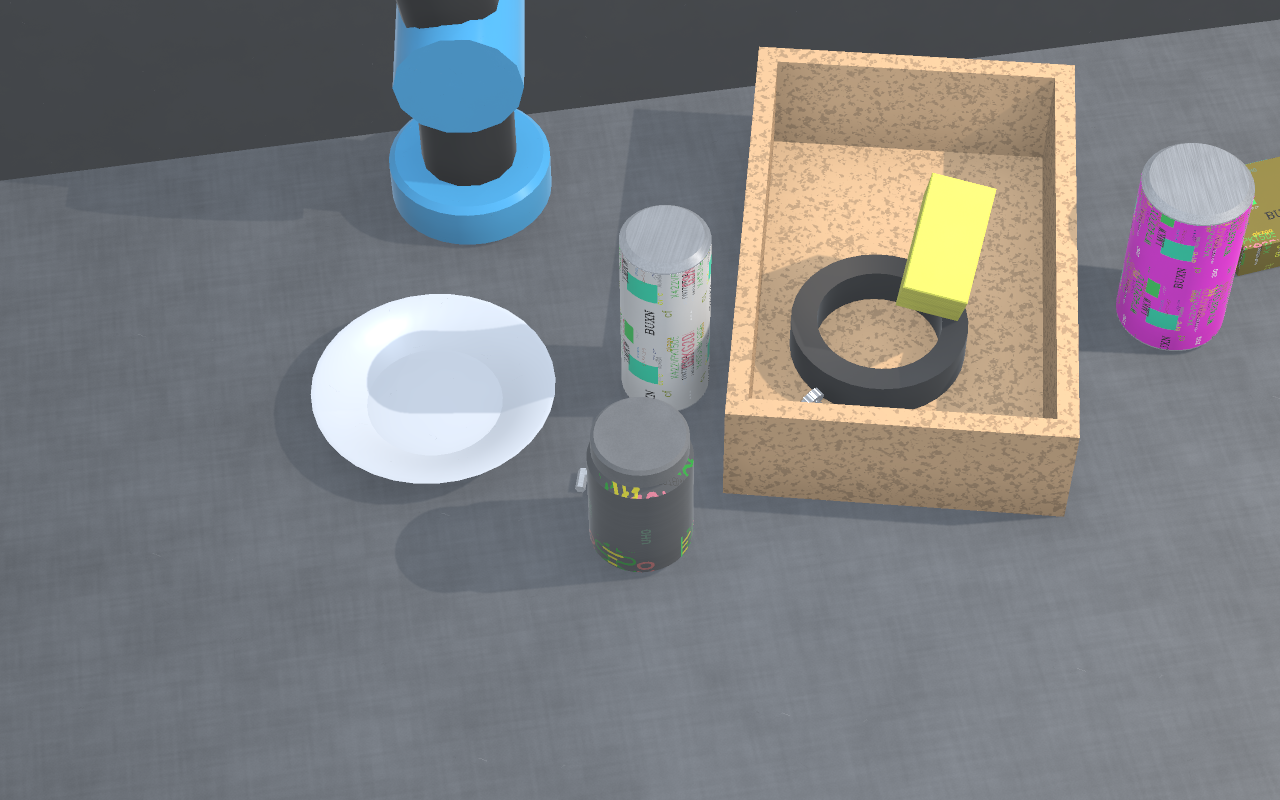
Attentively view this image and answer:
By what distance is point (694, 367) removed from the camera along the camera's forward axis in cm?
156.9

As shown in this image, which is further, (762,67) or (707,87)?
(707,87)

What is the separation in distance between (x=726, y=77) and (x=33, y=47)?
0.570 metres

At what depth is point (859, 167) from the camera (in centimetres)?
172.0

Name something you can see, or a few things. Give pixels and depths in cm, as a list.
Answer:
- jar (640, 484): 145.6 cm

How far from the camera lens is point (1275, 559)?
1.526 m

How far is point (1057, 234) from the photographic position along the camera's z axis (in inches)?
62.38

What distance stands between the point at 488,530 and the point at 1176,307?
0.433 metres

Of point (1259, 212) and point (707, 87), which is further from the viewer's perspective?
point (707, 87)

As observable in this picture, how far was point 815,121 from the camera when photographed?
171.7 cm

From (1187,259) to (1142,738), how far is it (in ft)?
0.954

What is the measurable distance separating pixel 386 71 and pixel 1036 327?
0.729 metres

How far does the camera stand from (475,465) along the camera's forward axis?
5.098 ft

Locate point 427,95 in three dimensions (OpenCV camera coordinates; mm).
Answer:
(-127, -183, 1588)

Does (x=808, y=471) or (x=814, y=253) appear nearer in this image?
(x=808, y=471)

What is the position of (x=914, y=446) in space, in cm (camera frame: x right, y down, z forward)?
(15.6, 2.6, 150.8)

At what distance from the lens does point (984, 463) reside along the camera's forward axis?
151.4cm

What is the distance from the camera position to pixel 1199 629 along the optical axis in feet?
4.909
